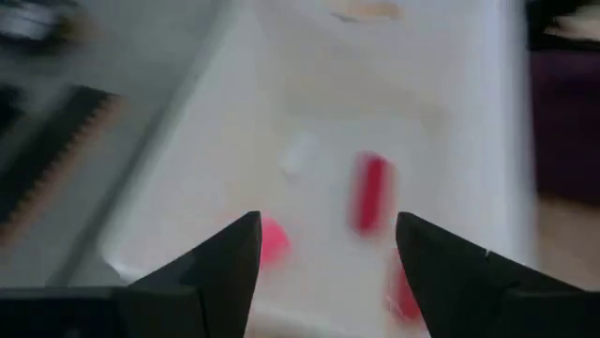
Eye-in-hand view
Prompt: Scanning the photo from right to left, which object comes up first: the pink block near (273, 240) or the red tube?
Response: the red tube

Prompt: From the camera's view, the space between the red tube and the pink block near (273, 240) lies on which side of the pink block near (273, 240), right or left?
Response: right

